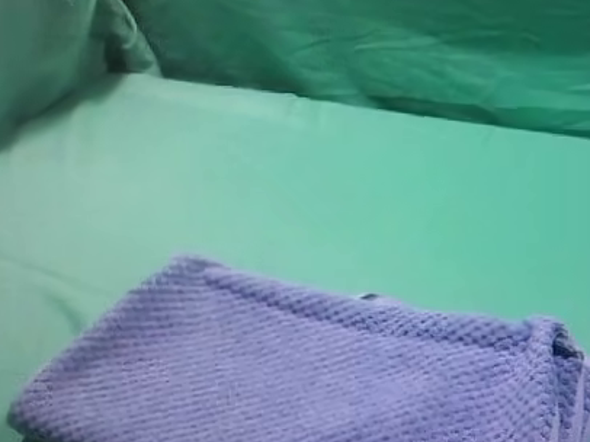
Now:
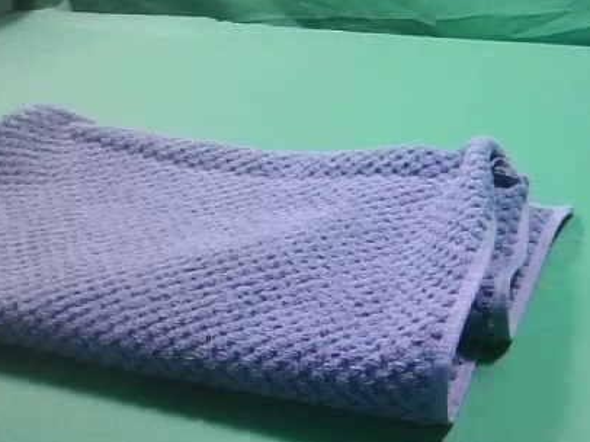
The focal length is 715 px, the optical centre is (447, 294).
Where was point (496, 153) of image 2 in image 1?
[558, 328]
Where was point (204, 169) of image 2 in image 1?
[317, 319]
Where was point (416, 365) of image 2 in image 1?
out of view
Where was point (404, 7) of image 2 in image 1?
[467, 94]
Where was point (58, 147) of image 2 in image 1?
[198, 294]
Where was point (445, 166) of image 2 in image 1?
[515, 340]
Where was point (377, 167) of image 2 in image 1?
[459, 335]
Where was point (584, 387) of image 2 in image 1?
out of view
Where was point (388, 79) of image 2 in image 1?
[457, 186]
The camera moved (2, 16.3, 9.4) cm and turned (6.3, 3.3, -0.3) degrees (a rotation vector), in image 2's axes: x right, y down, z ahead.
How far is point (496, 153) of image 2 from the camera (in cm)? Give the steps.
Same point in image 1: (558, 328)
Lens distortion: small
Without the rotation = (558, 328) rotated by (-6.3, -3.3, 0.3) degrees = (517, 407)
Disparity in y = 407 − 153 = 254 px
Pixels from centre = 407 − 294 = 113 px
Depth = (focal length × move down − pixels from centre × move ahead) / disparity = (715 × 16.3 − 113 × 9.4) / 254 = (11654.5 − 1062.2) / 254 = 10592.3 / 254 = 41.7 cm
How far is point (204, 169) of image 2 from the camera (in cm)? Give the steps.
Same point in image 1: (317, 319)
Lens distortion: small
Without the rotation = (317, 319) rotated by (-6.3, -3.3, 0.3) degrees = (272, 398)
Disparity in y = 398 − 169 = 229 px
Pixels from centre = 398 − 294 = 104 px
Depth = (focal length × move down − pixels from centre × move ahead) / disparity = (715 × 16.3 − 104 × 9.4) / 229 = (11654.5 − 977.6) / 229 = 10676.9 / 229 = 46.6 cm
